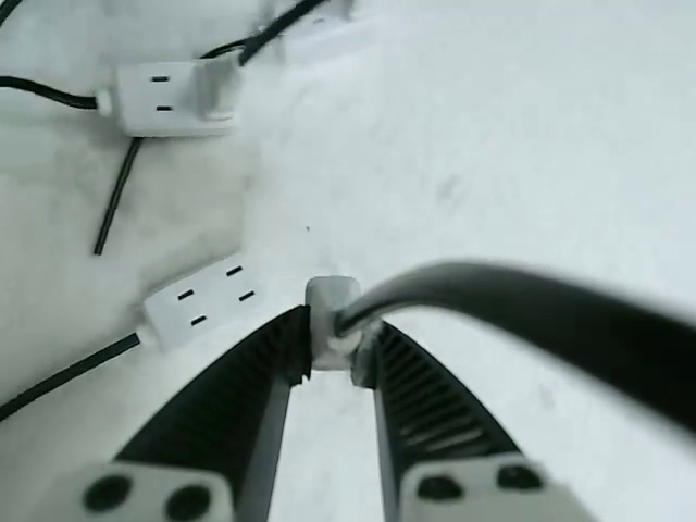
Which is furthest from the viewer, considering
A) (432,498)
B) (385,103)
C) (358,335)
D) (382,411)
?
(385,103)

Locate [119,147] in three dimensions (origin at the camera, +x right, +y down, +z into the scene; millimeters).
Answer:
(-108, -52, 224)

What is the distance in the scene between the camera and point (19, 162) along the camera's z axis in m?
0.216

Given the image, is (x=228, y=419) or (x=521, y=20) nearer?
(x=228, y=419)

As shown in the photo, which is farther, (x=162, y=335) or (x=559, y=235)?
(x=559, y=235)

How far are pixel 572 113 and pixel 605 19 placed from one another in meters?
0.062

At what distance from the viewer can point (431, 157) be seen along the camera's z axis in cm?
24.7

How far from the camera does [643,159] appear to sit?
26.6 cm

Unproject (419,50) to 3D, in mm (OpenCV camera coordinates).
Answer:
(32, -108, 253)

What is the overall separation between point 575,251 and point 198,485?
228 mm

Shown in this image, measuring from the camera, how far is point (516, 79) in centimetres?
26.0

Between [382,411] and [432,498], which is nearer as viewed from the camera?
[432,498]

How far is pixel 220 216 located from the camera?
227 mm

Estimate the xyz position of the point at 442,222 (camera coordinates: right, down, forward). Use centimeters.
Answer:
(4.2, -2.0, 24.3)

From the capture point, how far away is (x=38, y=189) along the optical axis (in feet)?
0.710

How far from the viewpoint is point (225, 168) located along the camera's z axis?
0.230 meters

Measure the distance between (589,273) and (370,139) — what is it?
0.131 metres

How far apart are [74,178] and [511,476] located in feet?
0.716

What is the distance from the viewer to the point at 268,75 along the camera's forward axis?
0.239m

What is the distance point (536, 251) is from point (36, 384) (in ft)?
0.778

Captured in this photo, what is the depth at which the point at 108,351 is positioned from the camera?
0.210m

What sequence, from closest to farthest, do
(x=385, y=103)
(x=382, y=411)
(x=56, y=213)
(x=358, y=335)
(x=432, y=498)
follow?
1. (x=432, y=498)
2. (x=382, y=411)
3. (x=358, y=335)
4. (x=56, y=213)
5. (x=385, y=103)

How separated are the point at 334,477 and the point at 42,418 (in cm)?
12.7
